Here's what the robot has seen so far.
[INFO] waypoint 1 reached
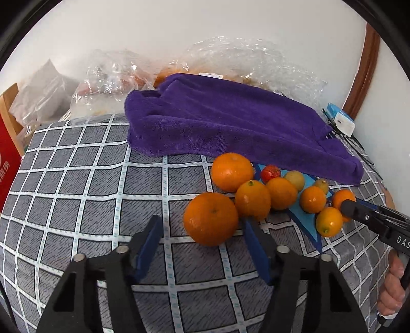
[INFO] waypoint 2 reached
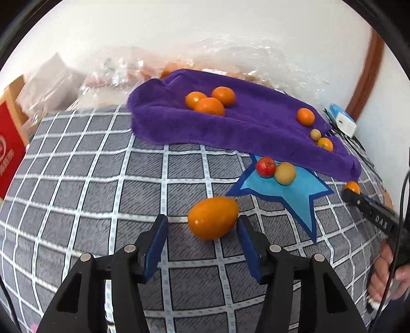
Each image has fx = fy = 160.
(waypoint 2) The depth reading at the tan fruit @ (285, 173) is 6.1 inches.
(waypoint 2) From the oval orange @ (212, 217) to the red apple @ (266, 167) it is 3.6 inches.
